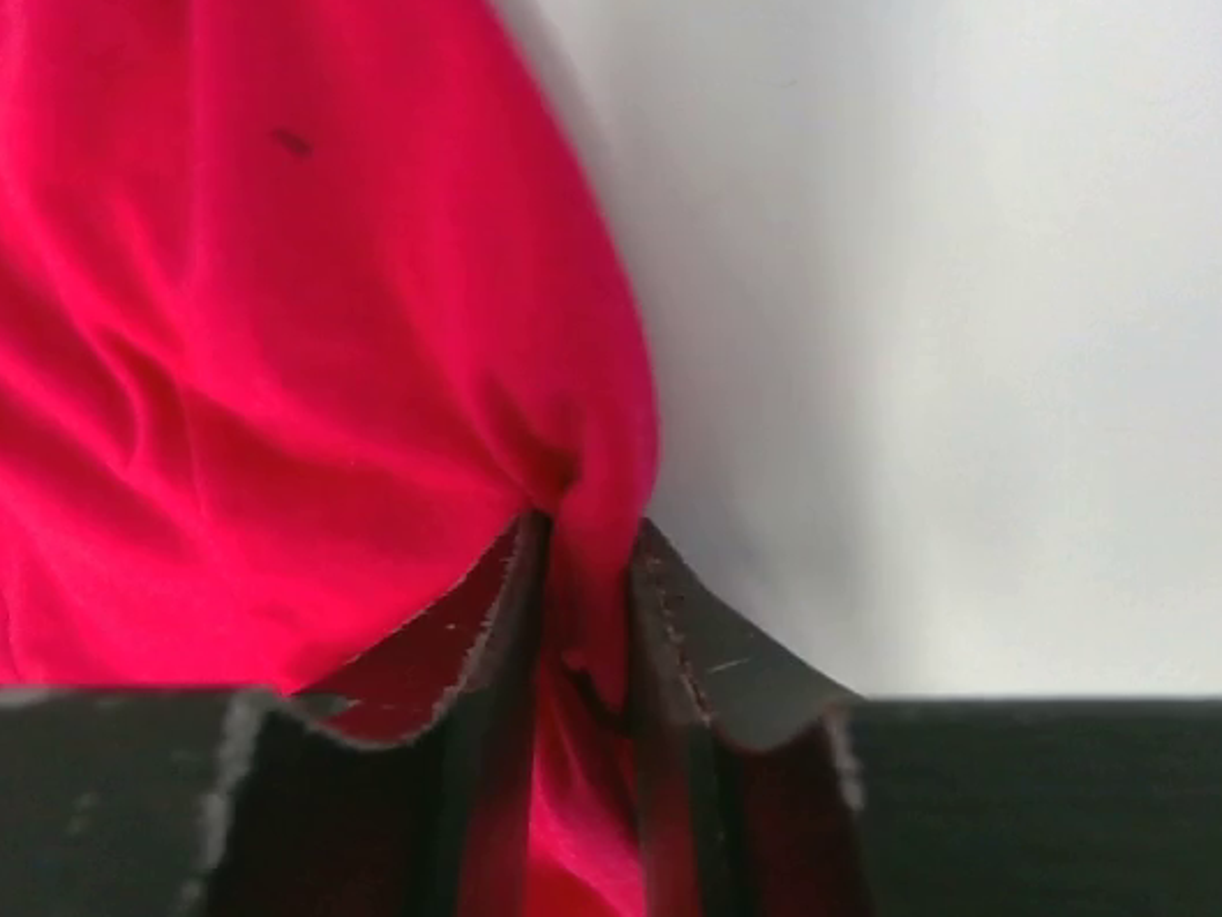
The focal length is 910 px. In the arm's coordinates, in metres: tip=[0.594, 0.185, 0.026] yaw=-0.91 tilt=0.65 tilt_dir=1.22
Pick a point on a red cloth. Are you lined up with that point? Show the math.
Red cloth: at (236, 303)
Where the gripper would land, going straight down: (623, 475)
Gap right in the picture: about -0.048 m
Gap up in the picture: about 0.038 m
Picture right, in the arm's axes = (cos(yaw), sin(yaw)) = (cos(-0.91), sin(-0.91)) = (0.614, -0.790)
Picture up, in the arm's axes = (-sin(yaw), cos(yaw)) = (0.790, 0.614)
Move = gap right * picture right + gap up * picture up = -0.048 * (0.614, -0.790) + 0.038 * (0.790, 0.614) = (0.001, 0.061) m
Goal = tip + move = (0.594, 0.185) + (0.001, 0.061) = (0.595, 0.246) m
Length of the move = sqrt(0.001^2 + 0.061^2) = 0.061 m
Lined up (within 0.02 m)? 0.061 >= 0.02, so no
